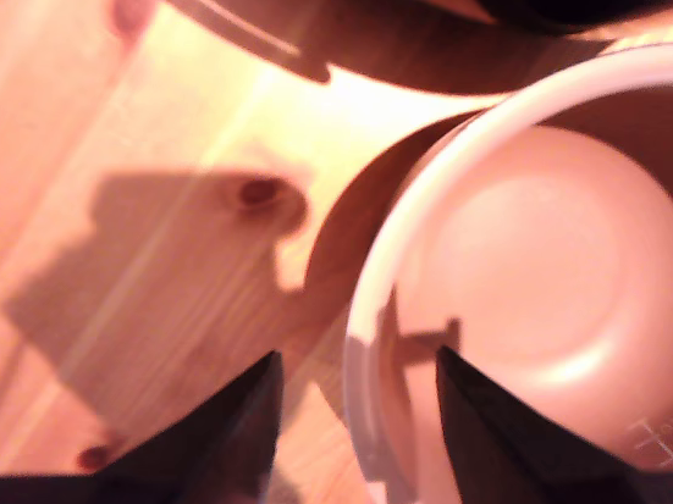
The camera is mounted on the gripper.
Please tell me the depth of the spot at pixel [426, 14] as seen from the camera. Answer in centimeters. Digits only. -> 23.3
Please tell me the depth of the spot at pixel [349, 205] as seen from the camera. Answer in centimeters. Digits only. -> 25.2
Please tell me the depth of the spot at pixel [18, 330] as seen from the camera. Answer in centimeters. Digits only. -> 25.9
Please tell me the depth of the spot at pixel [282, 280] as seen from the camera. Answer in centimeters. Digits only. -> 25.9
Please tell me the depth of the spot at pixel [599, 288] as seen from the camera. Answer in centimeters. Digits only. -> 26.0
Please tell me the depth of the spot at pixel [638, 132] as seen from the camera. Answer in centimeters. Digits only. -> 21.9
